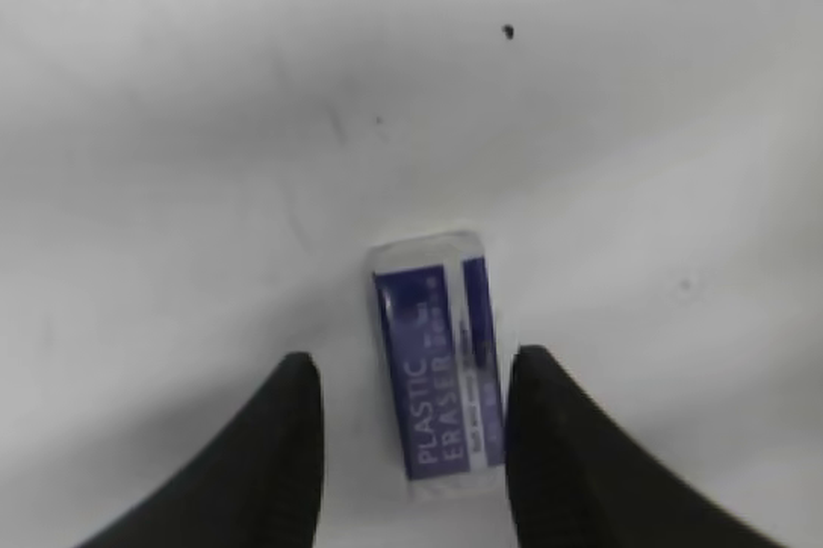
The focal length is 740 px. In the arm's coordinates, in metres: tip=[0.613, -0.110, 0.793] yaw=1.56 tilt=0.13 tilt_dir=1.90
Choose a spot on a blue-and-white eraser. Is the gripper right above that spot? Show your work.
Blue-and-white eraser: pixel (436, 365)
Spot straight below the gripper: (411, 379)
Gap right in the picture: about 0.004 m
Gap up in the picture: about 0.002 m
Picture right, in the arm's axes = (cos(yaw), sin(yaw)) = (cos(1.56), sin(1.56)) = (0.011, 1.000)
Picture up, in the arm's axes = (-sin(yaw), cos(yaw)) = (-1.000, 0.011)
Move = gap right * picture right + gap up * picture up = 0.004 * (0.011, 1.000) + 0.002 * (-1.000, 0.011) = (-0.002, 0.004) m
New position = tip + move = (0.613, -0.110) + (-0.002, 0.004) = (0.611, -0.106) m
Length of the move = sqrt((-0.002)^2 + 0.004^2) = 0.004 m
Lined up (within 0.02 m)? 0.004 < 0.02, so yes
